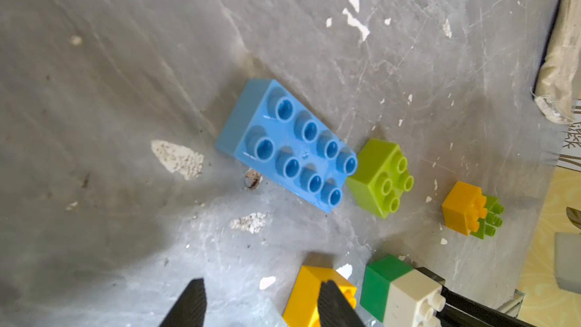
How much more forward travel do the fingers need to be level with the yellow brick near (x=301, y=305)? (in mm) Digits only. 32
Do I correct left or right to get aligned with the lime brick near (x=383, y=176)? right
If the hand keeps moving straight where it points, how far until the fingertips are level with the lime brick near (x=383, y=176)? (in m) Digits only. 0.062
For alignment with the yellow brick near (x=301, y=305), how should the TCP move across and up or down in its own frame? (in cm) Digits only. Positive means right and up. [2.5, -5.2]
